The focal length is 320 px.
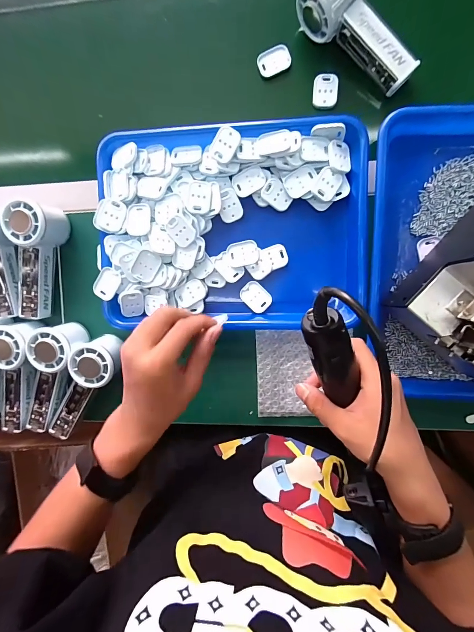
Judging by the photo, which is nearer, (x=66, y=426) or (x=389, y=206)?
(x=389, y=206)

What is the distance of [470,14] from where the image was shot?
2.484 feet

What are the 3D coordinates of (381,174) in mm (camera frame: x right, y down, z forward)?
(166, -163, 366)

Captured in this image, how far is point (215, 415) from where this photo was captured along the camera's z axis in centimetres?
44.4

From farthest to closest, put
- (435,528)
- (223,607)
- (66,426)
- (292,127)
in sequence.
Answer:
(66,426) > (292,127) > (435,528) > (223,607)

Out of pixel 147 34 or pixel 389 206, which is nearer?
pixel 389 206

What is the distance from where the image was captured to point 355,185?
1.249 feet

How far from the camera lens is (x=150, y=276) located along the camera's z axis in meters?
0.406

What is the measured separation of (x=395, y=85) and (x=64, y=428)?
0.594 m

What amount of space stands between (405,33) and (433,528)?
1.177m

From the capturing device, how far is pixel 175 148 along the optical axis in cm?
39.9

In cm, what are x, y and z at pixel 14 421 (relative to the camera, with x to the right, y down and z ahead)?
(-30.8, 14.6, 43.8)

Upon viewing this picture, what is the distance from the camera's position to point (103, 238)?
0.405 meters

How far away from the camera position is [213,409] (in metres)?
0.443

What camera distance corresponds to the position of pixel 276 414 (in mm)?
423

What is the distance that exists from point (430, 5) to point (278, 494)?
1.177 metres

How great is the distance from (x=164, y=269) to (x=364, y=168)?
269 mm

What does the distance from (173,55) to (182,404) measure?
47.9cm

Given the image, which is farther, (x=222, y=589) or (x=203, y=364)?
(x=203, y=364)

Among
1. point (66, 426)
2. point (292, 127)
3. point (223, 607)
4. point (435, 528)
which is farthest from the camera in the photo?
point (66, 426)

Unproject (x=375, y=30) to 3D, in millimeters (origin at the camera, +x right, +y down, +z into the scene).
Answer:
(154, -318, 353)

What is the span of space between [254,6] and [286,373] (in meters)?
0.468

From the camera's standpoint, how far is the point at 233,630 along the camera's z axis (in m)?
0.209
